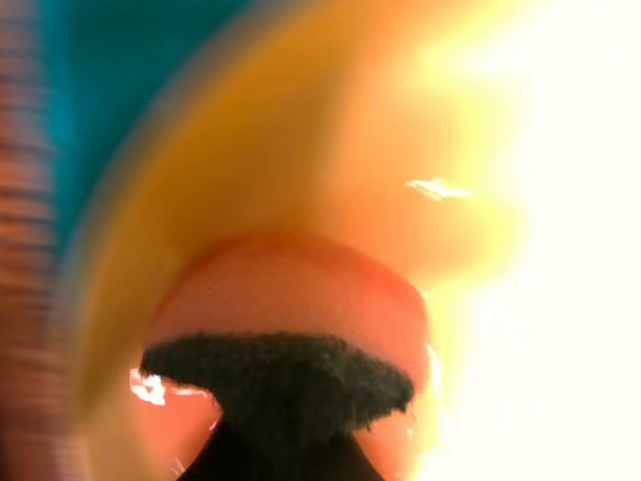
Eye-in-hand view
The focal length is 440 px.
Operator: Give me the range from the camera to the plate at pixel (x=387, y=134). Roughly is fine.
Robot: 77 mm
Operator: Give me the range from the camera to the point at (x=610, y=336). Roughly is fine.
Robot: 92 mm
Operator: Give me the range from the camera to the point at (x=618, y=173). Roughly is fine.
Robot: 80 mm
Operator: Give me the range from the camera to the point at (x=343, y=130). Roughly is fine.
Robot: 77 mm
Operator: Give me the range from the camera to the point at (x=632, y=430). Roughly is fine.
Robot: 101 mm
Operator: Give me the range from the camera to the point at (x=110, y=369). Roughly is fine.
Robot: 97 mm
